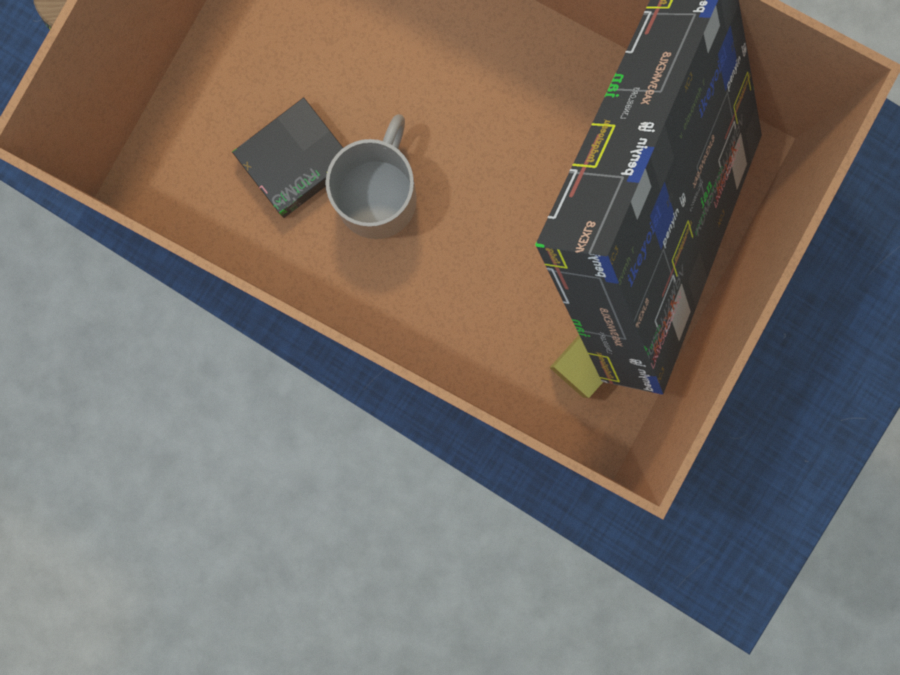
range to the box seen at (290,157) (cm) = 96.4
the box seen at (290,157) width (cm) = 8.8
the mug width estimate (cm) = 8.8
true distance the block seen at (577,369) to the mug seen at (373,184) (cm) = 27.2
